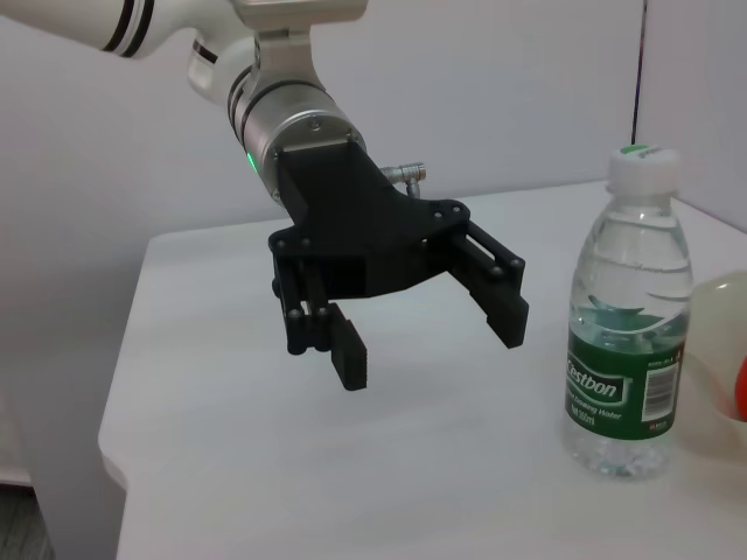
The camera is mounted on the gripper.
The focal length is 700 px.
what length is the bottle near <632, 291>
18.0 cm.
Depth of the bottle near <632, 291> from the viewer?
35.0 cm.
